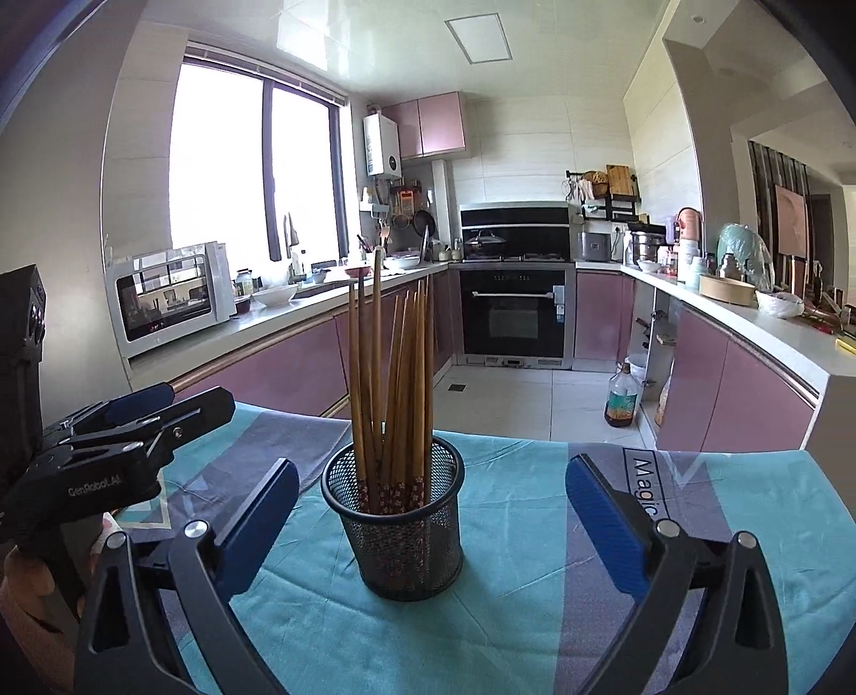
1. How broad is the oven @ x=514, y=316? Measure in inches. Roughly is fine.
~32 inches
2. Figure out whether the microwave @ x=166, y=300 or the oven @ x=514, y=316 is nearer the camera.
the microwave
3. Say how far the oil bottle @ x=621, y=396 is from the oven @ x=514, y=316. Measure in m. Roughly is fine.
~1.01 meters
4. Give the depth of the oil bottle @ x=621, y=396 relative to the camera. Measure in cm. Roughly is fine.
~148 centimeters
